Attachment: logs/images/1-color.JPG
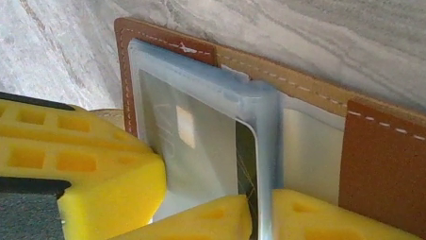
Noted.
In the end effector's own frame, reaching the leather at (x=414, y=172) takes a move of 2.8 cm to the right, 2.6 cm up and 1.7 cm back.
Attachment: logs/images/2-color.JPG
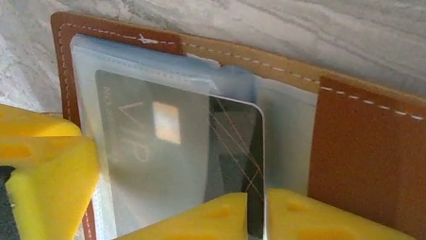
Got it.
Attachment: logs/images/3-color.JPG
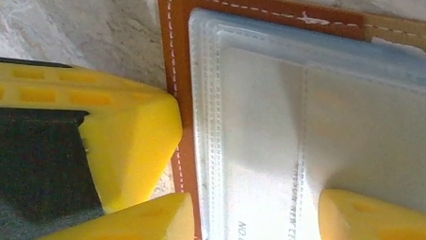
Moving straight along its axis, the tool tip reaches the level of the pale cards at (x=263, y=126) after 1.0 cm.
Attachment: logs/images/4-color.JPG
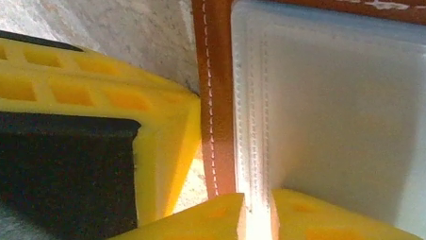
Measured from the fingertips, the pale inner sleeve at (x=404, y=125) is 4.3 cm away.
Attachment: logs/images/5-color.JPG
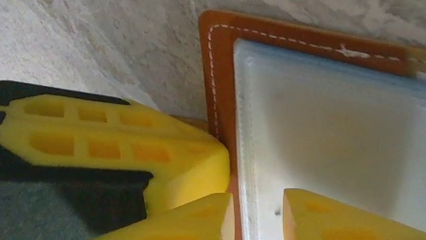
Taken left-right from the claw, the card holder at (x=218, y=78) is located 1.2 cm to the left.
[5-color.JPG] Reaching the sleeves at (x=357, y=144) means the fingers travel 2.3 cm to the right, 1.9 cm up and 0.1 cm forward.
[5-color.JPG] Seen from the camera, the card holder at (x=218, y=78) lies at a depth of 11.0 cm.
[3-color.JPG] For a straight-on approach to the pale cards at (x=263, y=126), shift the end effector 0.1 cm to the right and 1.8 cm up.
